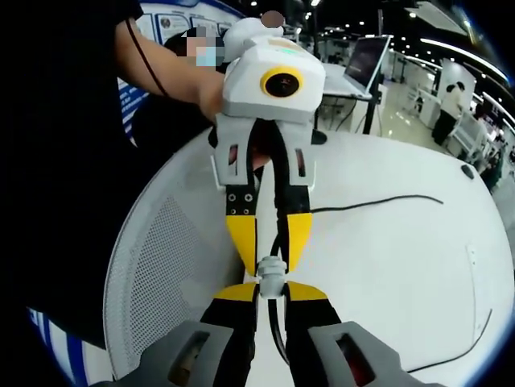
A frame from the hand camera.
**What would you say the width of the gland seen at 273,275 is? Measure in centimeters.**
2.0 centimetres

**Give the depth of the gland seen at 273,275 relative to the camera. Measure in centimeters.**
11.3 centimetres

